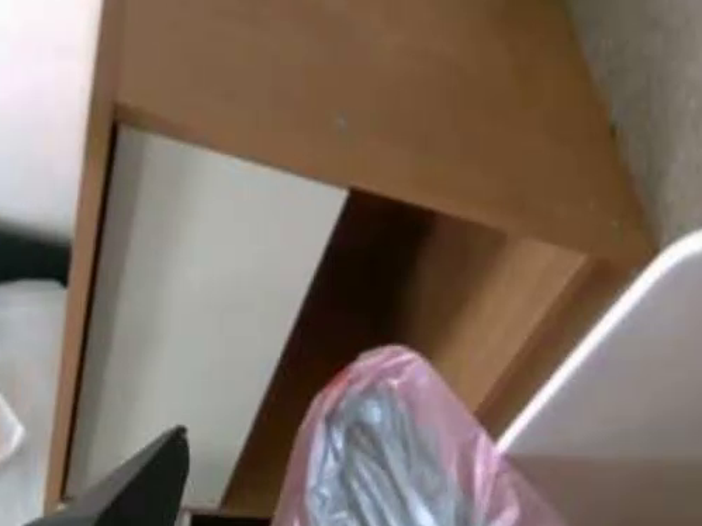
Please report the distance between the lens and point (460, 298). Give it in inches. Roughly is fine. Close to 28 inches.
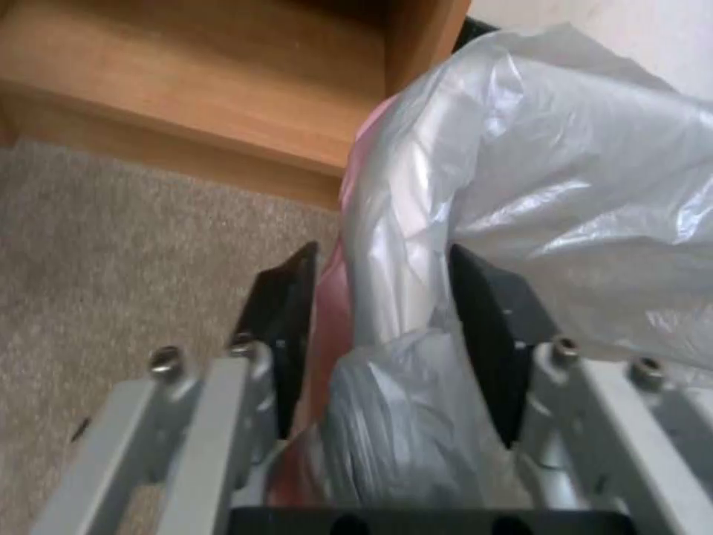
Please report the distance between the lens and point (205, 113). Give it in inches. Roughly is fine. Close to 14 inches.
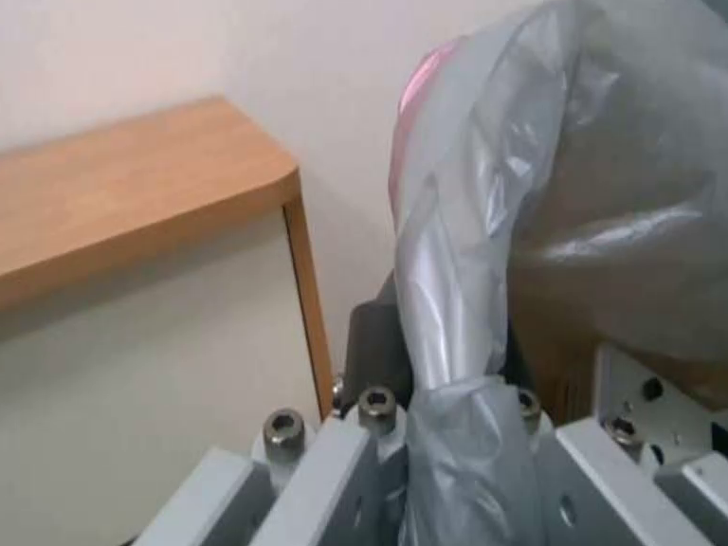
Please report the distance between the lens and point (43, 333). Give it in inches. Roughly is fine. Close to 10 inches.
